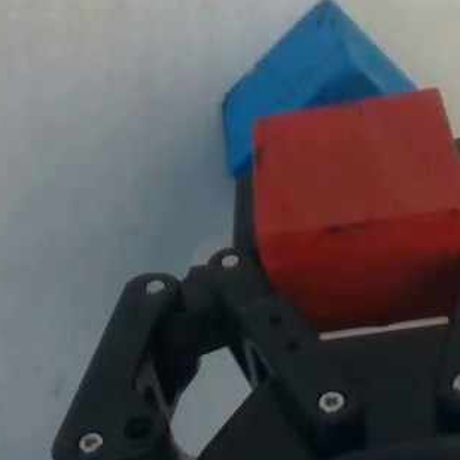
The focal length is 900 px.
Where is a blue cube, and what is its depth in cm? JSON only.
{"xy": [326, 61], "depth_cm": 25.9}
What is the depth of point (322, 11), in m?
0.286
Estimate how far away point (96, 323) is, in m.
0.372
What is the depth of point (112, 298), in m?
0.363
